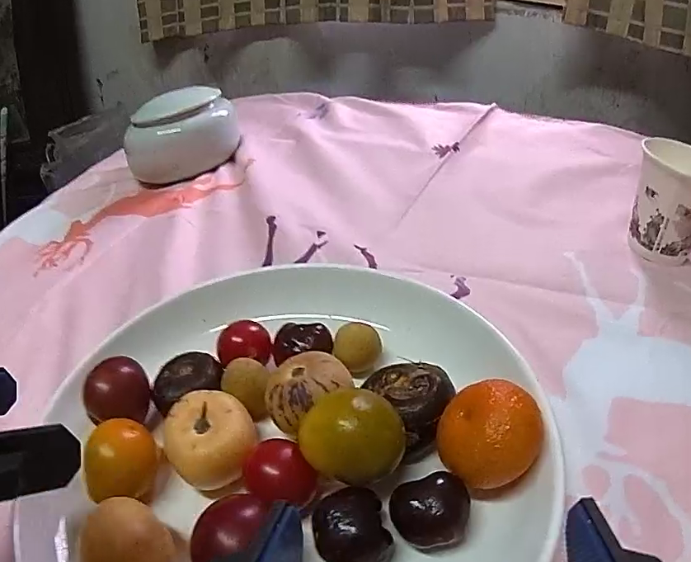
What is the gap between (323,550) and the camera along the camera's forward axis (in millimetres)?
171

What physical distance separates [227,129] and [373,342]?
0.390m

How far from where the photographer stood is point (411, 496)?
7.08 inches

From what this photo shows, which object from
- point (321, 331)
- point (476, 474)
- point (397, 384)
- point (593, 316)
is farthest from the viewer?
point (593, 316)

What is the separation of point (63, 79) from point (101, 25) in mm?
214

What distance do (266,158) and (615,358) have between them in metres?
0.412

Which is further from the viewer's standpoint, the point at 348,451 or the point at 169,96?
the point at 169,96

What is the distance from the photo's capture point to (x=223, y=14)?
112.5 centimetres

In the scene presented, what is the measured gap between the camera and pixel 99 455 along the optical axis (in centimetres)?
20.3

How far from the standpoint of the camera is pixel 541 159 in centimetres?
48.1

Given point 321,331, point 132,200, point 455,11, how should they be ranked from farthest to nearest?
point 455,11 > point 132,200 > point 321,331

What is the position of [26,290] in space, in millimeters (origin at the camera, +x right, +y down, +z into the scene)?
(-300, -7, 408)

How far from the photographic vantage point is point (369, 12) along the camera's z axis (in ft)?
2.928

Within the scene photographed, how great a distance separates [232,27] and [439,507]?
1265 mm

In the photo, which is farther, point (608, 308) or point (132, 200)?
point (132, 200)

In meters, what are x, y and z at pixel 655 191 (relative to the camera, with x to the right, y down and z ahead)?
(0.214, -0.073, 0.310)

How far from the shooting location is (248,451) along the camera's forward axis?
0.208 metres

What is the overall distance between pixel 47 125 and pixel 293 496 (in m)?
1.721

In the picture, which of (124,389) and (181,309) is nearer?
(124,389)

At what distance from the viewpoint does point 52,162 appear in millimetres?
1272

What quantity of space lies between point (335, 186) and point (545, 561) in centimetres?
38.7

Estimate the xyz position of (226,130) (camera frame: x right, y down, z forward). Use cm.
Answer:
(-13.8, -17.3, 55.2)

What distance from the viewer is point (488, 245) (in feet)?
1.212
